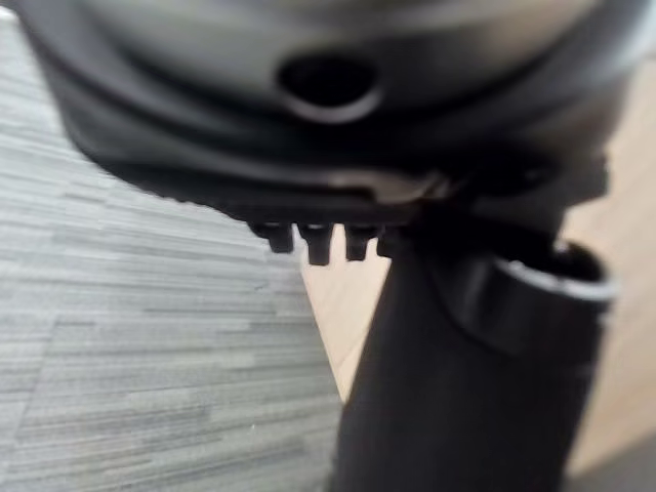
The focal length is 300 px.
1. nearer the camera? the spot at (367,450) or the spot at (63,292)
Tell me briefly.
the spot at (367,450)
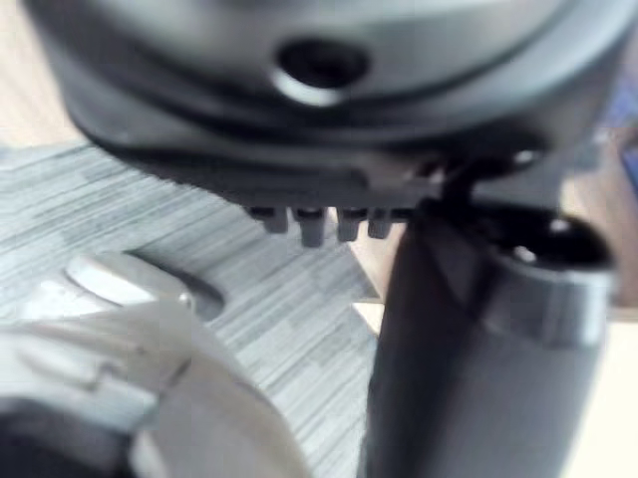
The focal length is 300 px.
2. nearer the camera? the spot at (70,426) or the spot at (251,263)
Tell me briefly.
the spot at (70,426)
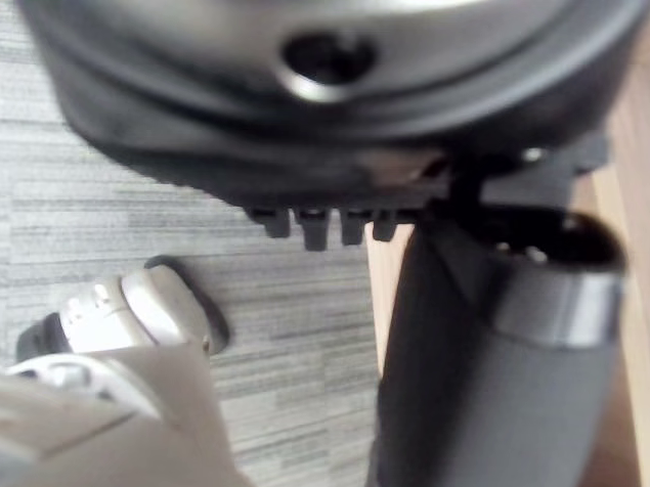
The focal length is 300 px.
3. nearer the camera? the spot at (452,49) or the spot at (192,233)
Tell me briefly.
the spot at (452,49)
